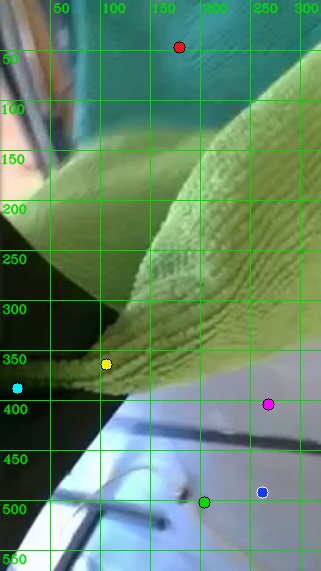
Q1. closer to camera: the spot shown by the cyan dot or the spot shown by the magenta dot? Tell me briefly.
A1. Closer: the spot shown by the cyan dot

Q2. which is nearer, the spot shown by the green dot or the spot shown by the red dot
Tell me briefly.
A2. Looks like the spot shown by the red dot.

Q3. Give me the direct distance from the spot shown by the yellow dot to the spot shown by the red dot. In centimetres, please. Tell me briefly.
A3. Close to 22.6 centimeters.

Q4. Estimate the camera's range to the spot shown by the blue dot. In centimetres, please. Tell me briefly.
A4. Somewhere near 195.5 centimeters.

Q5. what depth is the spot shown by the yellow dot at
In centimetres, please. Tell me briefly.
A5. 8.6 centimeters, roughly.

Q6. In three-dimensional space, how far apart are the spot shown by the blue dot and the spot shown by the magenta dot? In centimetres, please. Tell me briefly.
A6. roughly 48.1 centimeters

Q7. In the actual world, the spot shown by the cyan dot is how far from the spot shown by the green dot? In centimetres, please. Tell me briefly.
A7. Estimated: 226.2 centimeters.

